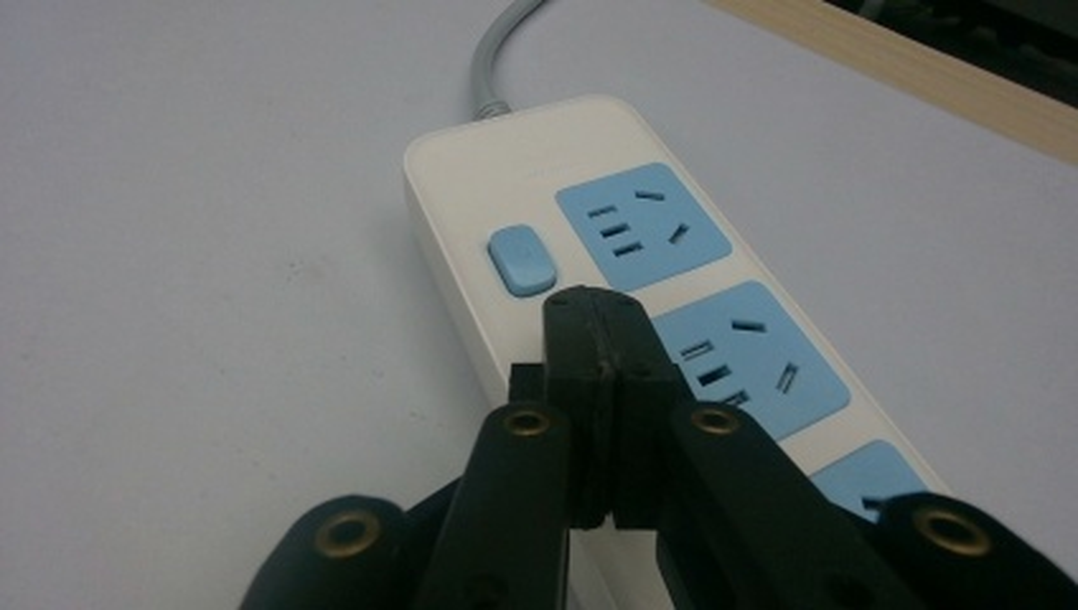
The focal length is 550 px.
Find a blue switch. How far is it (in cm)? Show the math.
Pixel: (517, 250)
Endpoints: (499, 272), (544, 249)
Span in the image = sqrt((544 - 499)^2 + (272 - 249)^2) = 51 px
Actual span: about 1.2 cm
Distance from the camera = focal length * actual span / span in the image = 550 * 1.2 / 51 = 12.9 cm
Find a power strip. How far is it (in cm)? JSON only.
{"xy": [555, 199], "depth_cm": 13.7}
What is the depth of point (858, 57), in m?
0.240
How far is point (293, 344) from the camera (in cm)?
14.2
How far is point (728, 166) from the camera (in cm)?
19.4
